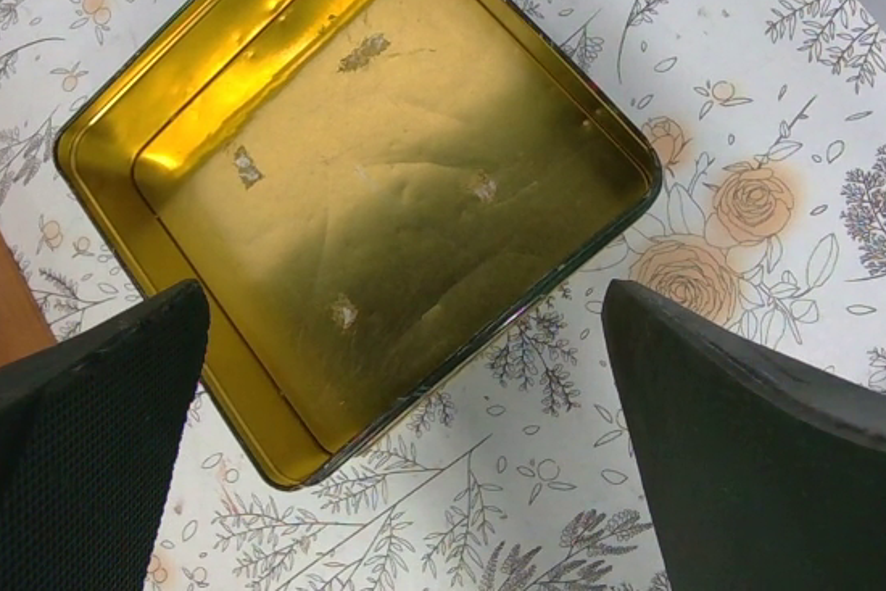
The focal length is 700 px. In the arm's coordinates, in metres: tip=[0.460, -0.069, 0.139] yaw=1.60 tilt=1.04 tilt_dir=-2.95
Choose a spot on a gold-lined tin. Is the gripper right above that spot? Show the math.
Gold-lined tin: at (350, 155)
Going straight down, the gripper lands at: (498, 303)
Gap right in the picture ≈ -0.060 m
Gap up in the picture ≈ 0.063 m
Picture right, in the arm's axes = (cos(yaw), sin(yaw)) = (cos(1.60), sin(1.60)) = (-0.029, 1.000)
Picture up, in the arm's axes = (-sin(yaw), cos(yaw)) = (-1.000, -0.029)
Move = gap right * picture right + gap up * picture up = -0.060 * (-0.029, 1.000) + 0.063 * (-1.000, -0.029) = (-0.061, -0.062) m
Goal = tip + move = (0.460, -0.069) + (-0.061, -0.062) = (0.399, -0.131) m
Length of the move = sqrt((-0.061)^2 + (-0.062)^2) = 0.087 m
Lined up (within 0.02 m)? 0.087 >= 0.02, so no
